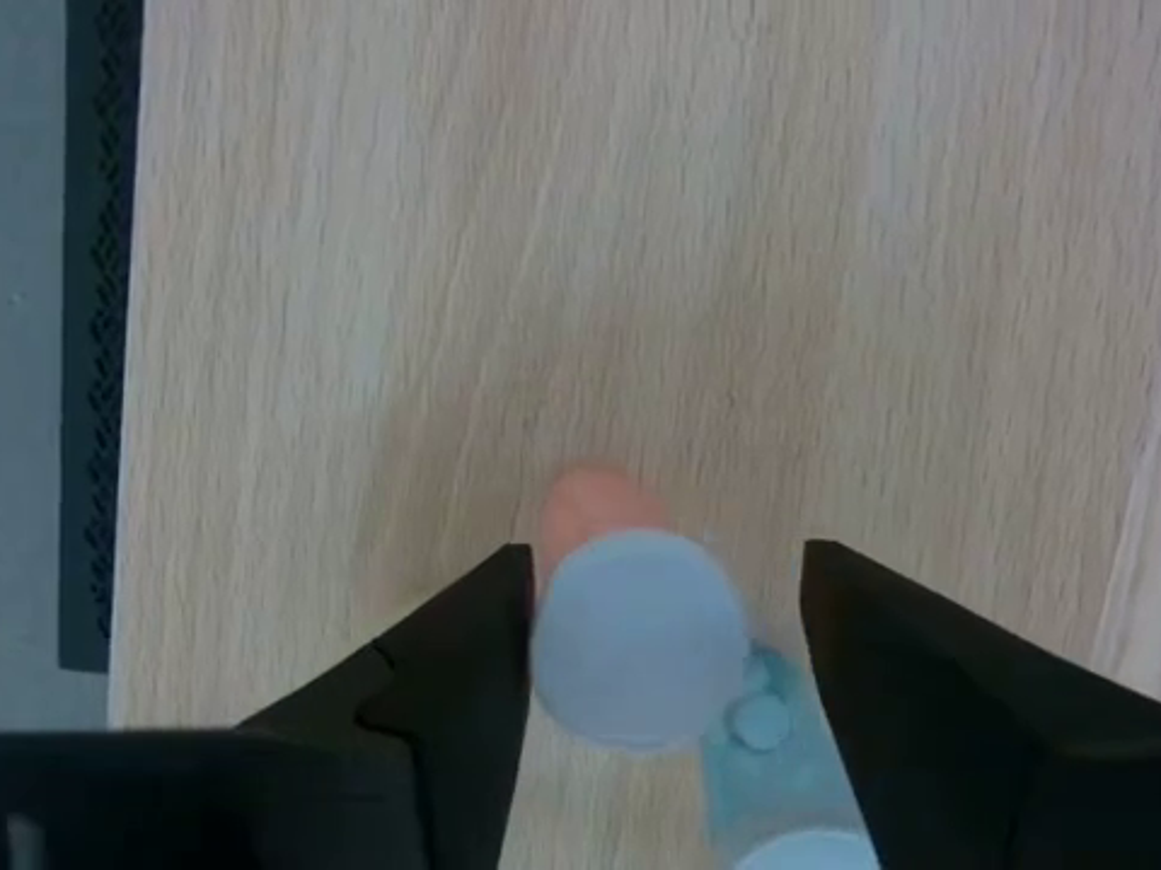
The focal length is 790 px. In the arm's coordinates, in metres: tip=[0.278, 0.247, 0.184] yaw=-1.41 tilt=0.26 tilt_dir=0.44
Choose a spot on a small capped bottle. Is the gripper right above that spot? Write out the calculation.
Small capped bottle: pixel (637, 641)
Spot straight below the gripper: (667, 581)
Gap right in the picture ≈ -0.004 m
Gap up in the picture ≈ -0.001 m
Picture right, in the arm's axes = (cos(yaw), sin(yaw)) = (cos(-1.41), sin(-1.41)) = (0.160, -0.987)
Picture up, in the arm's axes = (-sin(yaw), cos(yaw)) = (0.987, 0.160)
Move = gap right × picture right + gap up × picture up = -0.004 × (0.160, -0.987) + (-0.001) × (0.987, 0.160) = (-0.002, 0.004) m
Target = tip + move = (0.278, 0.247) + (-0.002, 0.004) = (0.276, 0.251) m
Length of the move = √((-0.002)² + 0.004²) = 0.004 m
Lined up (within 0.02 m)? 0.004 < 0.02, so yes
